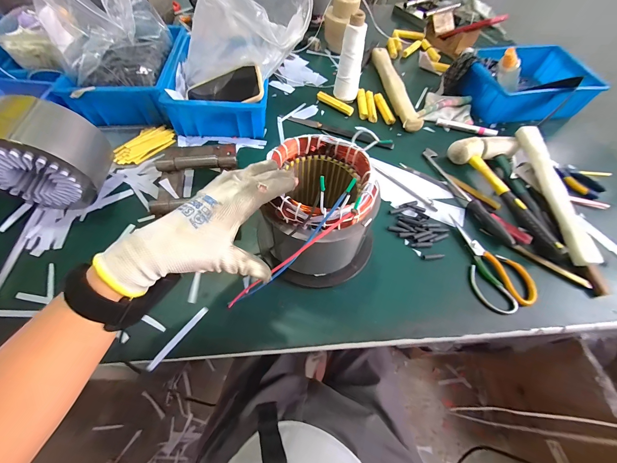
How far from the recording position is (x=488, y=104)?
0.648 m

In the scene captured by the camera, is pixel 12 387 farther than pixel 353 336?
No

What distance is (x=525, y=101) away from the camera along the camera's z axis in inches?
24.74

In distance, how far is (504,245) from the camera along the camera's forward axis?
1.563 ft

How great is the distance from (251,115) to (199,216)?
369 millimetres

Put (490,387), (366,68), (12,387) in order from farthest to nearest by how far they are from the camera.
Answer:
(490,387)
(366,68)
(12,387)

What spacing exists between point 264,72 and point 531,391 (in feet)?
3.994

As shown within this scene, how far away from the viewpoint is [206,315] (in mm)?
388

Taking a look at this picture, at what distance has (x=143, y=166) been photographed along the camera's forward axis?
1.678ft

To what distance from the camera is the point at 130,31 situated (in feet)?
1.705

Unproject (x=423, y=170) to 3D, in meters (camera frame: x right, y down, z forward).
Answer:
(0.253, -0.134, 0.582)

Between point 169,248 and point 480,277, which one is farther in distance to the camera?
point 480,277

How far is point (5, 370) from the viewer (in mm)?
208

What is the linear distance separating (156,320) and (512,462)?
1.298 meters

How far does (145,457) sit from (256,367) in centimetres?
74.5

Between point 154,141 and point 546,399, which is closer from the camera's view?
point 154,141

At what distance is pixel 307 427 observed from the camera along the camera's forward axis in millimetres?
415

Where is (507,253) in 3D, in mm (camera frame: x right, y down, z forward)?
(360, 39, 477)

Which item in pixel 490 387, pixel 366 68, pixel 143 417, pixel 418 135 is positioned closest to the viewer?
pixel 418 135

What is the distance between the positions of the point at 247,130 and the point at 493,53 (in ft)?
2.220

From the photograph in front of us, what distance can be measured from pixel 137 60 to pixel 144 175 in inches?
9.33

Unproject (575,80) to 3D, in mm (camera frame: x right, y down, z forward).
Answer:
(606, -344, 599)

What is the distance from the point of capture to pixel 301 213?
284 millimetres
